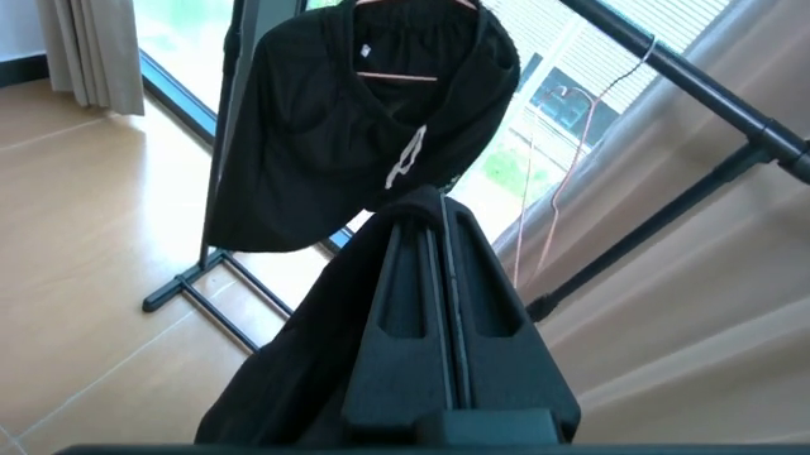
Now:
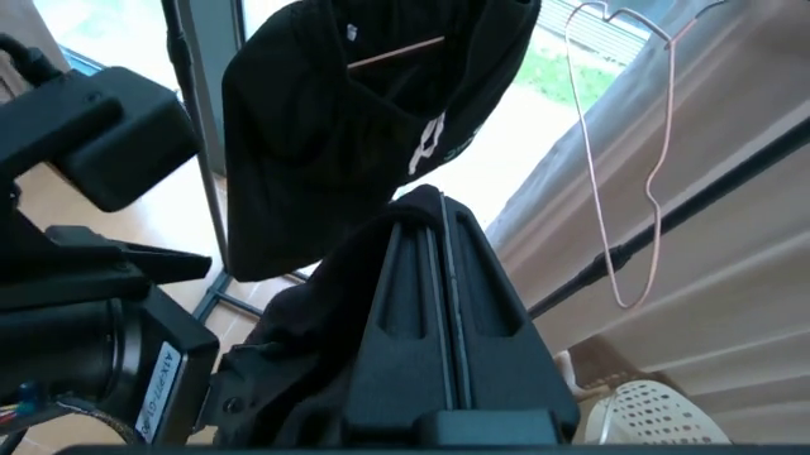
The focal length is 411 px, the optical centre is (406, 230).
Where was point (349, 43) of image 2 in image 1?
[362, 57]
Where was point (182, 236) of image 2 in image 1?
[173, 226]
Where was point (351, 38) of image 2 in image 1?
[364, 54]
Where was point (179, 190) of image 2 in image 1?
[186, 186]
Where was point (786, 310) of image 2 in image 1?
[708, 425]
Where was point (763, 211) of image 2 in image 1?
[689, 312]
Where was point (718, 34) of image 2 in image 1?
[653, 139]
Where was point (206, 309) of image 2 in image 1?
[167, 293]
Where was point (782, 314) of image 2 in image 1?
[704, 428]
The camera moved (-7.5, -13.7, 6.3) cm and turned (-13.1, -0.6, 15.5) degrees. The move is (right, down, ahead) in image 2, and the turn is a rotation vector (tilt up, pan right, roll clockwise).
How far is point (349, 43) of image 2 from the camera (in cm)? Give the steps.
Match in image 1: (362, 57)
Lens distortion: small
Without the rotation = (362, 57) rotated by (13.1, 0.6, -15.5) degrees = (297, -45)
Disparity in y = -45 - 43 = -88 px
Pixels from centre = -45 - 230 = -275 px
Depth = (focal length × move down - pixels from centre × move ahead) / disparity = (411 × (-13.7) - (-275) × 6.3) / (-88) = (-5630.7 - (-1732.5)) / (-88) = -3898.2 / (-88) = 44.3 cm
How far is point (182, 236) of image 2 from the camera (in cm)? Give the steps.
Match in image 1: (173, 226)
Lens distortion: small
Without the rotation = (173, 226) rotated by (13.1, 0.6, -15.5) degrees = (171, 195)
Disparity in y = 195 - 236 = -41 px
Pixels from centre = 195 - 230 = -35 px
Depth = (focal length × move down - pixels from centre × move ahead) / disparity = (411 × (-13.7) - (-35) × 6.3) / (-41) = (-5630.7 - (-220.5)) / (-41) = -5410.2 / (-41) = 132.0 cm
